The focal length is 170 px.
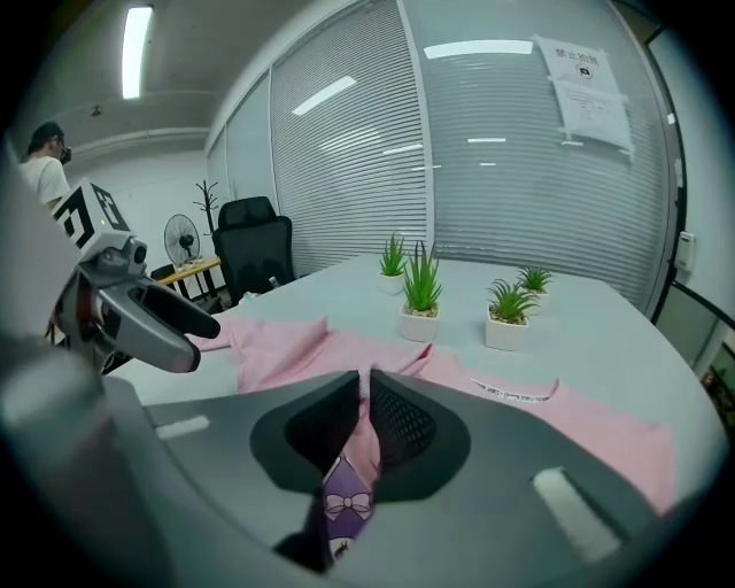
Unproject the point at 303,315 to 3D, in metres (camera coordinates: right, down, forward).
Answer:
(-0.127, 0.055, 0.335)

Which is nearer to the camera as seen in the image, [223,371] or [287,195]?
[223,371]

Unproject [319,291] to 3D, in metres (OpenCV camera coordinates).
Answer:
(-0.124, 0.009, 0.447)

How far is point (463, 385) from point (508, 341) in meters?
0.090

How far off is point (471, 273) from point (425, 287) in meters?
0.340

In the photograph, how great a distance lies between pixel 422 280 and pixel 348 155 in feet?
2.794

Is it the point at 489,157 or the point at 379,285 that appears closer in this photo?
the point at 379,285

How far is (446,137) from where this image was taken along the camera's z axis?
0.511 m

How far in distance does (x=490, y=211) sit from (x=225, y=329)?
0.846 m

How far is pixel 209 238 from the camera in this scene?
191.0 cm

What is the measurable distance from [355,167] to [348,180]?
7.8 centimetres

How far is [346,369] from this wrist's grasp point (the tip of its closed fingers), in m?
0.099

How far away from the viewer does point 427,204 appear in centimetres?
64.1

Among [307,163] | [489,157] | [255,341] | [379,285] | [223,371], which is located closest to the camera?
[223,371]

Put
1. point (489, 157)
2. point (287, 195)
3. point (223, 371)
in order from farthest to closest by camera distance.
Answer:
point (287, 195), point (489, 157), point (223, 371)

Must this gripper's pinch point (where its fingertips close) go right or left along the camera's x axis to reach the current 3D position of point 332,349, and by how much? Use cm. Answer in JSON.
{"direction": "left", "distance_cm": 4.2}

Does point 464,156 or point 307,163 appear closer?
point 464,156

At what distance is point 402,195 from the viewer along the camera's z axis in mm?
694

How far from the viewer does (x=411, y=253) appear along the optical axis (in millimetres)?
771

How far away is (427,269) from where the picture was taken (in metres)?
0.218

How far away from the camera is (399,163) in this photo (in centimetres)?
64.4

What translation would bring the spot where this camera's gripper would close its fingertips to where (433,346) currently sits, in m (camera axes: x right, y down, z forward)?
(0.097, 0.026, 0.115)

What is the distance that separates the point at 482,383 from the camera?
15.5 centimetres

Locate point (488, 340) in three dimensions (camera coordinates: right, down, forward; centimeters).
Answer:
(16.3, 7.1, 20.1)

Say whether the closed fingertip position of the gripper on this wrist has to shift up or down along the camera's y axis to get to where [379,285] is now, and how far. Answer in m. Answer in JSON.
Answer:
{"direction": "up", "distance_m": 0.059}

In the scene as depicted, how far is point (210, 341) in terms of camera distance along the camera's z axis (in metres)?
0.248

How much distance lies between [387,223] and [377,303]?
21.48 inches
